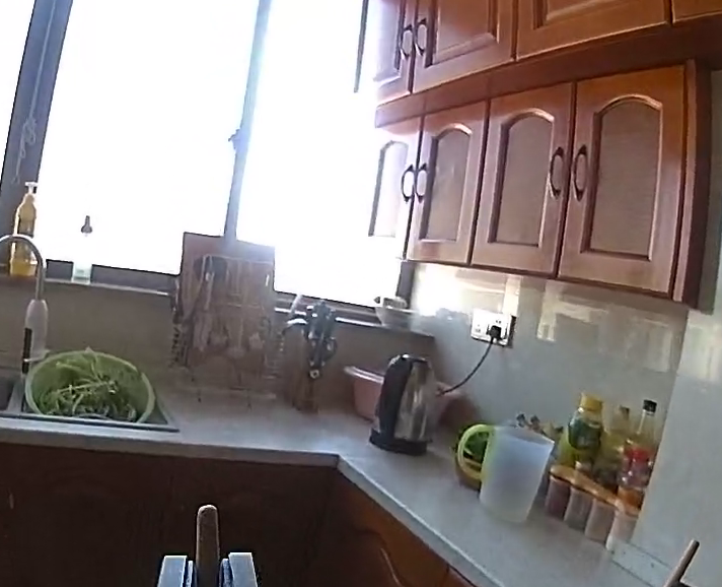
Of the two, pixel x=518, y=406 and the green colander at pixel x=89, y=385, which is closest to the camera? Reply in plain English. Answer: Comparing pixel x=518, y=406 with the green colander at pixel x=89, y=385, the nearer to the camera is the green colander at pixel x=89, y=385.
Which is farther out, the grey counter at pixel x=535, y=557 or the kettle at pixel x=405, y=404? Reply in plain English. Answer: Of the grey counter at pixel x=535, y=557 and the kettle at pixel x=405, y=404, the more remote from the camera is the kettle.
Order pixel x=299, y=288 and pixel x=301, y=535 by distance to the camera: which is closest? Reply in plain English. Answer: Between pixel x=299, y=288 and pixel x=301, y=535, the one closer to the camera is pixel x=301, y=535.
